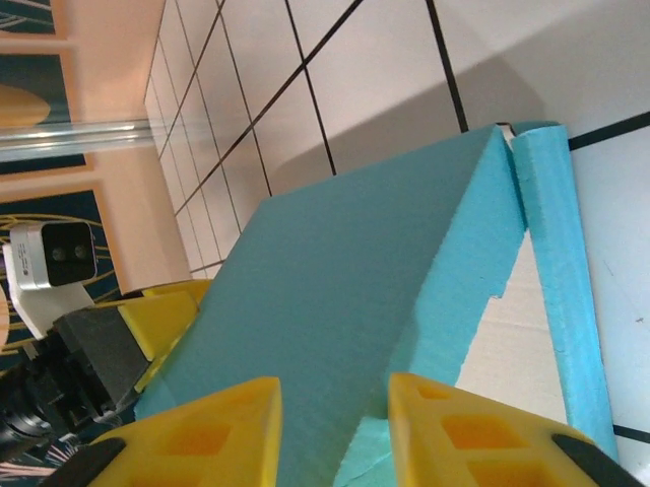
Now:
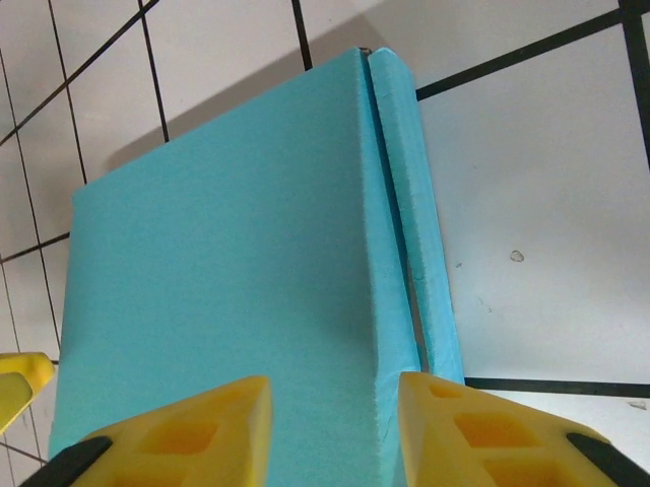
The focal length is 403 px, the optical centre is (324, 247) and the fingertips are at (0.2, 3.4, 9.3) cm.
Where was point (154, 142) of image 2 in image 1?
[318, 157]
